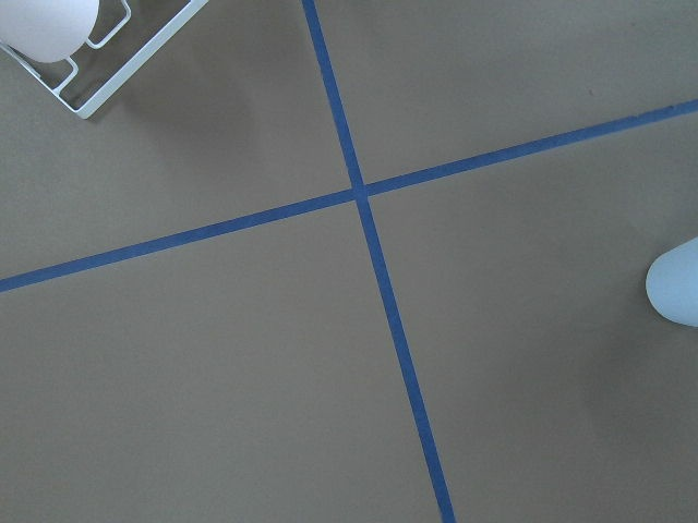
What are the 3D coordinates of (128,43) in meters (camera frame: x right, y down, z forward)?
(-0.186, -0.186, 0.425)

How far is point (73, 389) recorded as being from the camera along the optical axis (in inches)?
15.63

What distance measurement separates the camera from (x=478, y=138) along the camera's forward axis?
41.3 centimetres

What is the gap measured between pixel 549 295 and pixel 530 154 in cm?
11.5

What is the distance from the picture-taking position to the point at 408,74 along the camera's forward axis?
1.378 ft

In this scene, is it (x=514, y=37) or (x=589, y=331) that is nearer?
(x=589, y=331)

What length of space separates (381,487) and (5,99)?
1.448ft

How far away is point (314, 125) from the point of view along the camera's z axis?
0.416 meters

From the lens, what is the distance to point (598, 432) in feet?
1.271

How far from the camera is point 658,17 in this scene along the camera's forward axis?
0.422 m

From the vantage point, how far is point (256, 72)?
42.3cm

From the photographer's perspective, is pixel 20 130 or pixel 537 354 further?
pixel 20 130

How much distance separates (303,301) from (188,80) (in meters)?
0.209

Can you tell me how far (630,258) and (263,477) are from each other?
334mm

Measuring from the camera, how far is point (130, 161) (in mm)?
416

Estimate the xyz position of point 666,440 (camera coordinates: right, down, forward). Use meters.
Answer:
(0.243, 0.135, 0.386)

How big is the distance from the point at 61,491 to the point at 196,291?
18.4 centimetres

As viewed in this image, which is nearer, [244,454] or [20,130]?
[244,454]

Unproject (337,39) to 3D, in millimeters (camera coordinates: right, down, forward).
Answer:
(-10, -188, 424)

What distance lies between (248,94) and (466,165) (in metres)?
0.189

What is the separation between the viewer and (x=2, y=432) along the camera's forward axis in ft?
1.294
